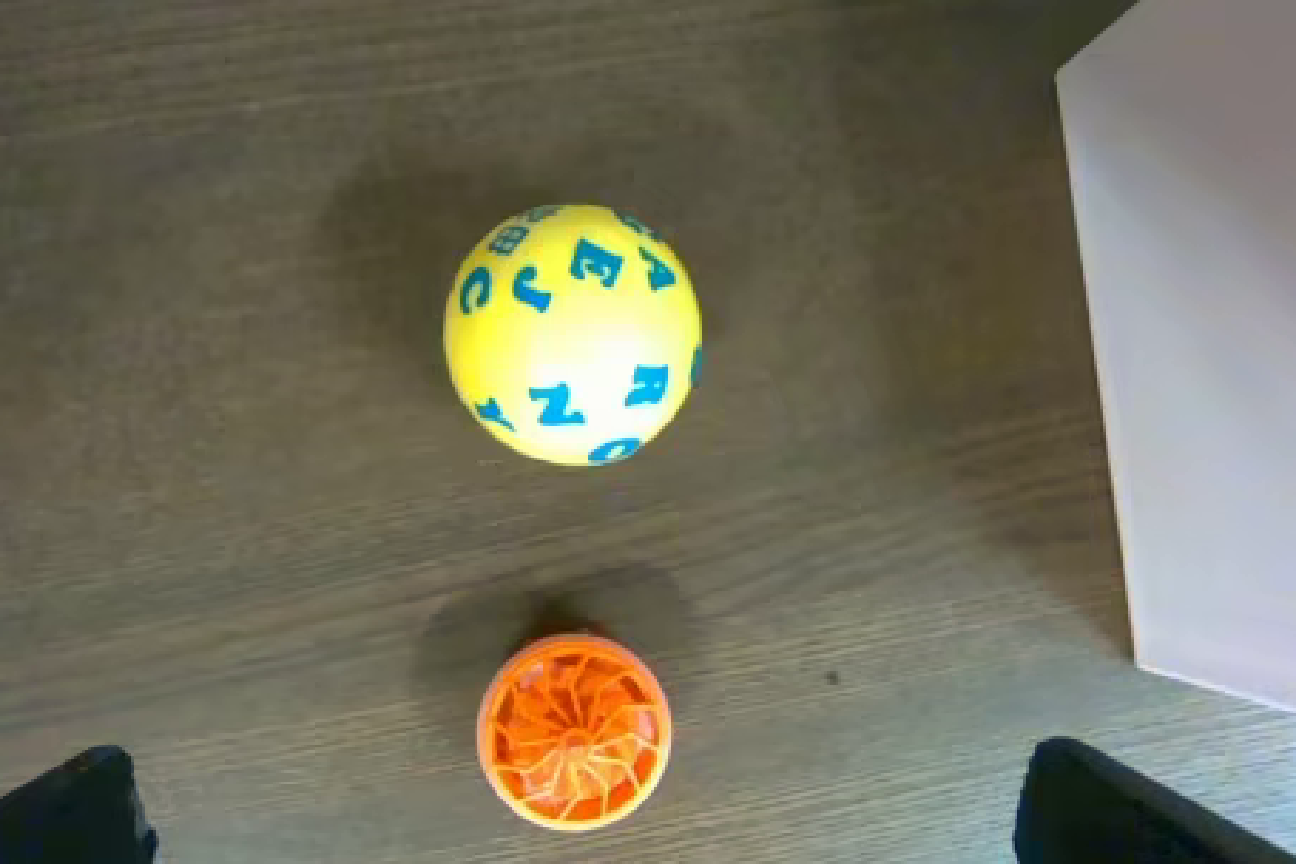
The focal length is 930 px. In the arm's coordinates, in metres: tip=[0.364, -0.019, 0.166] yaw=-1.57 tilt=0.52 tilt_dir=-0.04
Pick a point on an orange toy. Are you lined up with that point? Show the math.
Orange toy: at (572, 731)
Where the gripper would land: (574, 630)
Offset right in the image: about 0.000 m
Offset up in the image: about -0.025 m
Image right, in the arm's axes = (cos(yaw), sin(yaw)) = (cos(-1.57), sin(-1.57)) = (0.001, -1.000)
Image up, in the arm's axes = (-sin(yaw), cos(yaw)) = (1.000, 0.001)
Move = offset right * image right + offset up * image up = 0.000 * (0.001, -1.000) + (-0.025) * (1.000, 0.001) = (-0.025, 0.000) m
New position = tip + move = (0.364, -0.019) + (-0.025, 0.000) = (0.339, -0.019) m
Distance to move = sqrt((-0.025)^2 + 0.000^2) = 0.025 m
Lined up (within 0.02 m)? 0.025 >= 0.02, so no
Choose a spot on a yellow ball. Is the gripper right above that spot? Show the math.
Yellow ball: at (572, 319)
Where the gripper would land: (574, 630)
Offset right in the image: about -0.002 m
Offset up in the image: about 0.075 m
Image right, in the arm's axes = (cos(yaw), sin(yaw)) = (cos(-1.57), sin(-1.57)) = (0.001, -1.000)
Image up, in the arm's axes = (-sin(yaw), cos(yaw)) = (1.000, 0.001)
Move = offset right * image right + offset up * image up = -0.002 * (0.001, -1.000) + 0.075 * (1.000, 0.001) = (0.075, 0.002) m
New position = tip + move = (0.364, -0.019) + (0.075, 0.002) = (0.439, -0.017) m
Distance to move = sqrt(0.075^2 + 0.002^2) = 0.075 m
Lined up (within 0.02 m)? 0.075 >= 0.02, so no
